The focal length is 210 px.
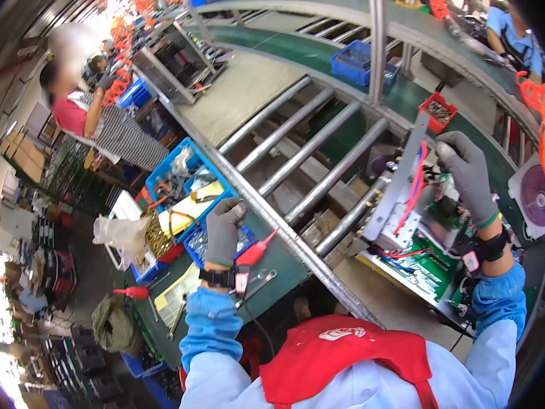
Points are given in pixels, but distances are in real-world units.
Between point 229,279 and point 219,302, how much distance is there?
0.190 feet

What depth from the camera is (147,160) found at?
1113 mm

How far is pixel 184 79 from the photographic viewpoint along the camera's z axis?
3.071ft

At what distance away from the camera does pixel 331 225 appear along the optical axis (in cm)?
94.5

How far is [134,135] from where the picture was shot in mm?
1010

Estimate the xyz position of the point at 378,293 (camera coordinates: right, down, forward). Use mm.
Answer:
(321, 267, 533)

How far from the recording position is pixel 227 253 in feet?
1.293

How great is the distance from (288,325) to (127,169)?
1864 mm

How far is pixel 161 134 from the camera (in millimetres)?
1562

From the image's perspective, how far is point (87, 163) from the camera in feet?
4.676

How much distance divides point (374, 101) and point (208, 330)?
936mm

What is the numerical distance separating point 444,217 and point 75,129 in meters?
1.427

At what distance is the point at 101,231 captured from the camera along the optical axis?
1.632 ft

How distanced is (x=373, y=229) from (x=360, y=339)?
0.519ft

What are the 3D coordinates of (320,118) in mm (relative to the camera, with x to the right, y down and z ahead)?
(407, -710, 1604)

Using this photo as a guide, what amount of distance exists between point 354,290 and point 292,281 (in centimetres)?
19.6

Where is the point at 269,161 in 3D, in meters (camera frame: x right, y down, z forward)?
(-0.016, -0.273, 1.304)

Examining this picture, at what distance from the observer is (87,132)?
2.235 ft
